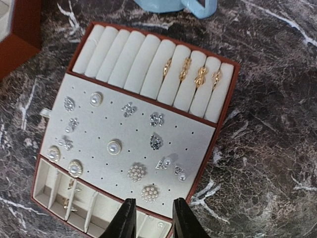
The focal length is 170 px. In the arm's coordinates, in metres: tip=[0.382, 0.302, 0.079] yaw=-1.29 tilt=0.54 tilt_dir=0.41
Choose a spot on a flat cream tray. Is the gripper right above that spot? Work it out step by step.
Flat cream tray: pixel (195, 141)
Going straight down, the gripper lands at: (159, 186)
Error right in the picture ≈ 0.031 m
Error up in the picture ≈ 0.038 m
Picture right, in the arm's axes = (cos(yaw), sin(yaw)) = (cos(-1.29), sin(-1.29)) = (0.277, -0.961)
Picture up, in the arm's axes = (-sin(yaw), cos(yaw)) = (0.961, 0.277)
Move = error right × picture right + error up × picture up = 0.031 × (0.277, -0.961) + 0.038 × (0.961, 0.277) = (0.045, -0.019) m
Target = tip + move = (0.382, 0.302) + (0.045, -0.019) = (0.427, 0.283) m
Length of the move = √(0.045² + (-0.019)²) = 0.049 m
Lined up (within 0.02 m)? 0.049 ≥ 0.02, so no
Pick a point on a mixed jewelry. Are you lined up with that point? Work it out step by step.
Mixed jewelry: pixel (114, 147)
Going straight down, the gripper lands at: (159, 186)
Error right in the picture ≈ -0.036 m
Error up in the picture ≈ 0.033 m
Picture right, in the arm's axes = (cos(yaw), sin(yaw)) = (cos(-1.29), sin(-1.29)) = (0.277, -0.961)
Picture up, in the arm's axes = (-sin(yaw), cos(yaw)) = (0.961, 0.277)
Move = error right × picture right + error up × picture up = -0.036 × (0.277, -0.961) + 0.033 × (0.961, 0.277) = (0.022, 0.044) m
Target = tip + move = (0.382, 0.302) + (0.022, 0.044) = (0.404, 0.346) m
Length of the move = √(0.022² + 0.044²) = 0.049 m
Lined up (within 0.02 m)? 0.049 ≥ 0.02, so no
